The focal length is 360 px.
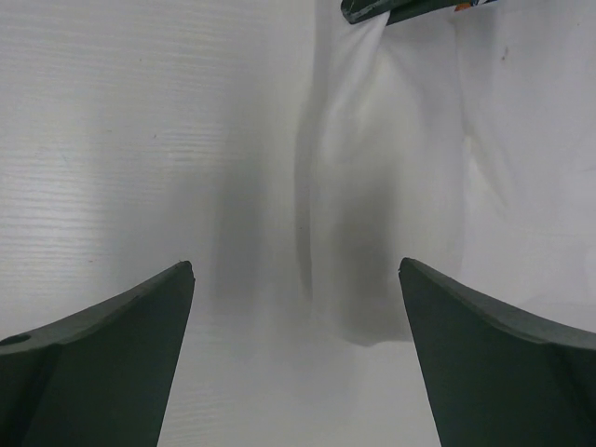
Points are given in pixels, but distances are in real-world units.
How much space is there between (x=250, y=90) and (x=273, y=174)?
0.051 m

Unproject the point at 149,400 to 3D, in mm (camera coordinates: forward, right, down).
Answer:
(106, -44, 52)

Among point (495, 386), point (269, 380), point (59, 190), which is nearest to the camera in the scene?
point (495, 386)

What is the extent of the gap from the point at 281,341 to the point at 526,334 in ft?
0.584

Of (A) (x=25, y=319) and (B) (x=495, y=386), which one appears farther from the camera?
(A) (x=25, y=319)

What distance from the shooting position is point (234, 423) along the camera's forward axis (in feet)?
0.768

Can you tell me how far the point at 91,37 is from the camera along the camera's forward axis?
191mm

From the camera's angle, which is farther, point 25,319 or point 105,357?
point 25,319

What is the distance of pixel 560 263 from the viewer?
283 millimetres

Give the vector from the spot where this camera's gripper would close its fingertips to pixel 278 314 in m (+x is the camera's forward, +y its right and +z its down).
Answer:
(0.082, -0.011, 0.040)

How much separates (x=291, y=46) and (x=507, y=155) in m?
0.169

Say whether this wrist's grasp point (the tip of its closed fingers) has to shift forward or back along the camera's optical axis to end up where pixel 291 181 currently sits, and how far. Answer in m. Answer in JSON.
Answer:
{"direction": "forward", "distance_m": 0.076}

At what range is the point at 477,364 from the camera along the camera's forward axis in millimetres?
87

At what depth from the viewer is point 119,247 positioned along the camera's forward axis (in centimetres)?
20.7

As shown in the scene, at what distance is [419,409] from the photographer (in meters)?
0.267

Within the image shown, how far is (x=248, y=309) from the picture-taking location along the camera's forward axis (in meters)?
0.227

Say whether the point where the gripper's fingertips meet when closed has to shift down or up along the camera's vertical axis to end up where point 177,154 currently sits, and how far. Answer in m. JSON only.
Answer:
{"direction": "up", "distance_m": 0.058}

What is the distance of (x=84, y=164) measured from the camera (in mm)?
197

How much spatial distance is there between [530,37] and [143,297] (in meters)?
0.301

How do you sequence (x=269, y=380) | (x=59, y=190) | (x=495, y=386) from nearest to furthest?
(x=495, y=386) → (x=59, y=190) → (x=269, y=380)

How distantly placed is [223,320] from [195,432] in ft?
0.251

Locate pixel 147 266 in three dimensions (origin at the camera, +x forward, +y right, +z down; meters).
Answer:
(0.212, -0.088, 0.025)

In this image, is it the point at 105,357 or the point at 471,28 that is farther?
the point at 471,28

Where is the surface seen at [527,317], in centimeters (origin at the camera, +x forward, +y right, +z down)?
(8.9, 5.7, 2.3)

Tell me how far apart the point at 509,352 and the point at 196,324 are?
0.607 ft

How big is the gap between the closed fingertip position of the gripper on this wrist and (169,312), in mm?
52

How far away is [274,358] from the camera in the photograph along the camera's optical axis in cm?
23.5
